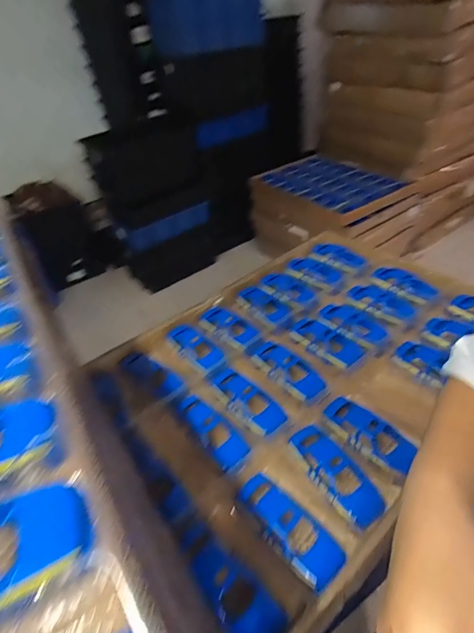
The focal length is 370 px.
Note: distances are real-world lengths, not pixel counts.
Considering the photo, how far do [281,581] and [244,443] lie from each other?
0.161 m

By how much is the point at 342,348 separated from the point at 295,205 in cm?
132.4

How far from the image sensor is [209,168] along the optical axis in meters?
1.811

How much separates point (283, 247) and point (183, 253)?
556 mm

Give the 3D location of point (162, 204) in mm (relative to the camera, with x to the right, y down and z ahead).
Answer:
(-384, -577, 1930)

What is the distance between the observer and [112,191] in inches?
71.87

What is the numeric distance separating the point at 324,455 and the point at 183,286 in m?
1.741

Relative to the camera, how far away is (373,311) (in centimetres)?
66.5

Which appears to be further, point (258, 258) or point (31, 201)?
point (258, 258)

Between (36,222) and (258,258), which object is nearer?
(36,222)

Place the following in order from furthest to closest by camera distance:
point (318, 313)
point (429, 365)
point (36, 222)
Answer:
point (36, 222) > point (318, 313) > point (429, 365)

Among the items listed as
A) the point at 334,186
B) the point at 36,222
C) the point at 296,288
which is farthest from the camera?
the point at 36,222

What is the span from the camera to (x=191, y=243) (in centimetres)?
207.1

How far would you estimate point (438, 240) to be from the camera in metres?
1.860

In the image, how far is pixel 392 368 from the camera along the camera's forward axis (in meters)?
0.570

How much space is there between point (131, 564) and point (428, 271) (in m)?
1.877

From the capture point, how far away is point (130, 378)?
1.922 ft

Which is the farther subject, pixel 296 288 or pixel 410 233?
pixel 410 233

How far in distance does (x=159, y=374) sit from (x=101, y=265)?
163.5 centimetres

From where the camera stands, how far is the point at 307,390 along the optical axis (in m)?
0.545

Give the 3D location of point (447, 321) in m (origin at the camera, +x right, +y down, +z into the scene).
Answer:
(0.344, 0.008, 0.613)

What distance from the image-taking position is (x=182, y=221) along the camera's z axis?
1.995 metres

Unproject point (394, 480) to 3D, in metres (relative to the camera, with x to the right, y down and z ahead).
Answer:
(0.186, 0.194, 0.443)
